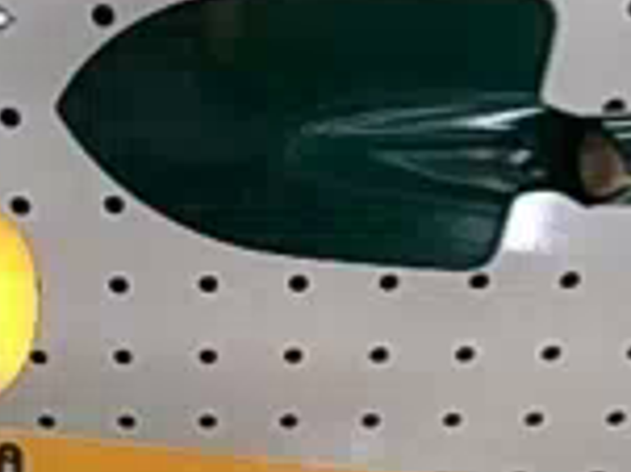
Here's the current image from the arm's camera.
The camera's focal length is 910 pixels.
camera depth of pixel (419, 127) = 7 inches
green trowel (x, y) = (311, 127)
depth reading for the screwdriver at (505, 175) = not found
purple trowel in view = NO
